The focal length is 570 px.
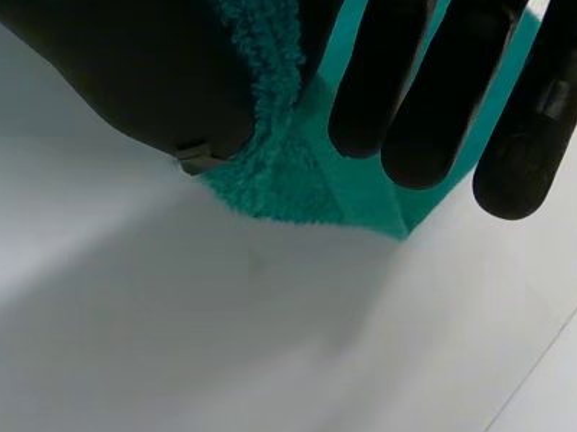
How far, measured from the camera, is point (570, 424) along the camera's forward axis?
0.257m

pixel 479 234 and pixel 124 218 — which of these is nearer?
pixel 124 218

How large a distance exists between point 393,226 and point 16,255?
0.146 meters

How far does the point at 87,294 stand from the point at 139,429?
4.9cm

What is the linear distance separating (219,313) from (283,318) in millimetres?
25

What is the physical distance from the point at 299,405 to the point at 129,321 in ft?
0.229

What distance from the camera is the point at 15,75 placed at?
0.216 metres

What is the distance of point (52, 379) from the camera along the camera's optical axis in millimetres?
191

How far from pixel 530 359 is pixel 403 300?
0.072m

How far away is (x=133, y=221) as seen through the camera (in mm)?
215

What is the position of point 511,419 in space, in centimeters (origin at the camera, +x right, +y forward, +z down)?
(9.9, 24.6, 9.1)

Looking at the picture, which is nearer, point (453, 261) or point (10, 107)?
point (10, 107)

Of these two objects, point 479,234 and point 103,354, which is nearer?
point 103,354

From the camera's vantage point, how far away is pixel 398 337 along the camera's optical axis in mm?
238

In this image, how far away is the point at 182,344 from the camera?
20.8 cm

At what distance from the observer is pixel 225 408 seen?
0.679 feet

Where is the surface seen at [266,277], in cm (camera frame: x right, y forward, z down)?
(-0.8, 22.5, 2.4)

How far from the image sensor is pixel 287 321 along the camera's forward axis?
224 millimetres

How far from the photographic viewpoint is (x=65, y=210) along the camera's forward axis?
0.208 meters

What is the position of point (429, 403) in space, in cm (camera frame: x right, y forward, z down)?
(5.9, 23.4, 7.8)

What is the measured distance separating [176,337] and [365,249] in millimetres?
86
